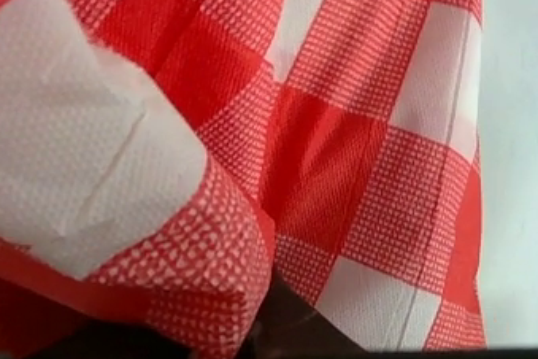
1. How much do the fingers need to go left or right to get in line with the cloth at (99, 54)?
1.4 centimetres left
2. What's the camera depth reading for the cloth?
7.9 centimetres
